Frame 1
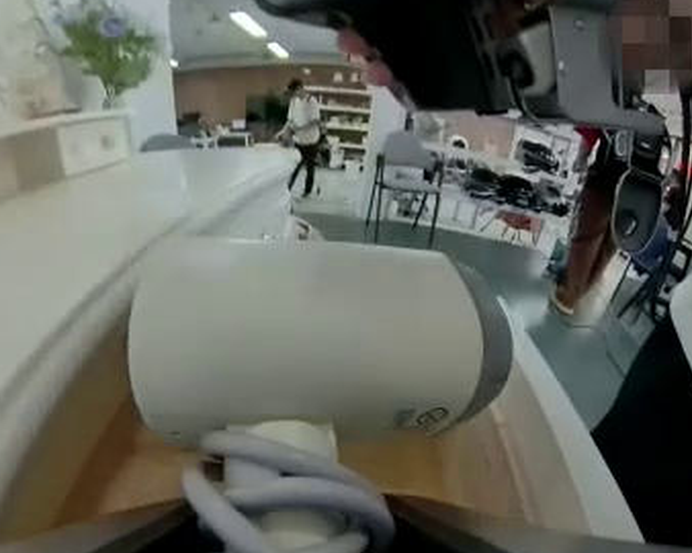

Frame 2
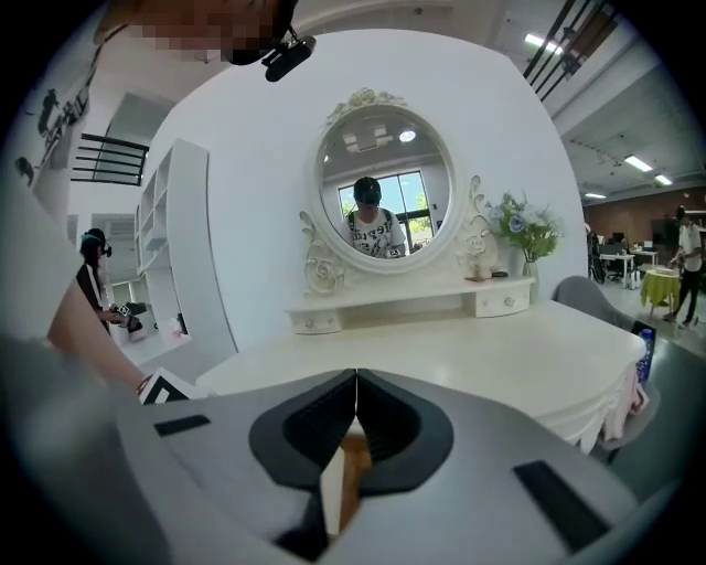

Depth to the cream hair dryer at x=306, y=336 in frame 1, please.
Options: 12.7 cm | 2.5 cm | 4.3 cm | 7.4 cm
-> 7.4 cm
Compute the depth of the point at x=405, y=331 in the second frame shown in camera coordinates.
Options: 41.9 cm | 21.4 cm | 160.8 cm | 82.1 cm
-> 41.9 cm
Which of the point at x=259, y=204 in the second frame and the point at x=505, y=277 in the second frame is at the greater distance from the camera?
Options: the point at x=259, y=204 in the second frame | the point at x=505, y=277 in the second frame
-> the point at x=259, y=204 in the second frame
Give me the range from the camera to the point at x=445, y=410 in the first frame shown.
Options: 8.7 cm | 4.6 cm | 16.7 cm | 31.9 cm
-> 8.7 cm
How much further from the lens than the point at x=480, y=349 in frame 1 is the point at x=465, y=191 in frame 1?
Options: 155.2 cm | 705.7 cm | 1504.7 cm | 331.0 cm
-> 331.0 cm
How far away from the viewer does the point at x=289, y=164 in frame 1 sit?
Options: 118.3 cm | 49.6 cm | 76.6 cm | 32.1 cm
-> 49.6 cm
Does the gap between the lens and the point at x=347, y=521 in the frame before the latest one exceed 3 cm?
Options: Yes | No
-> Yes
